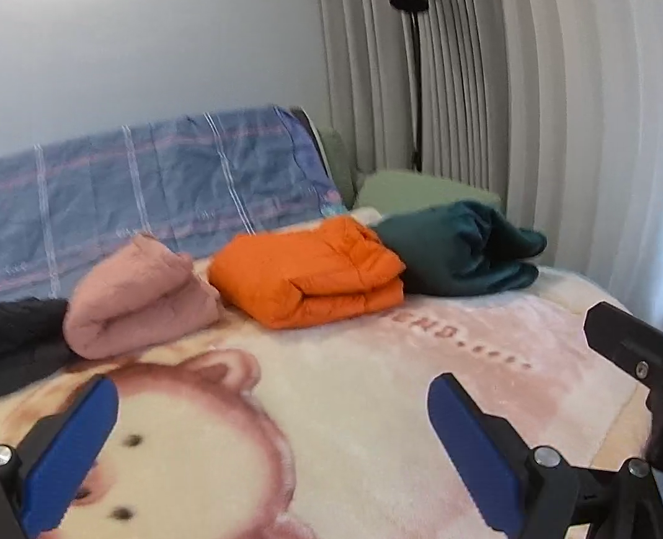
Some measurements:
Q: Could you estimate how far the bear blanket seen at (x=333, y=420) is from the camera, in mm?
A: ~343 millimetres
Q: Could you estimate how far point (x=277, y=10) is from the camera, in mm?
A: ~1430 millimetres
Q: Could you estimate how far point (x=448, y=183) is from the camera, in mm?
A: ~1175 millimetres
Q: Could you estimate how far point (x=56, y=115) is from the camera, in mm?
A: ~1015 millimetres
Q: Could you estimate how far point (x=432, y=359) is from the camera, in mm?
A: ~419 millimetres
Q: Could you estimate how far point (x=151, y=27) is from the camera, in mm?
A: ~1139 millimetres
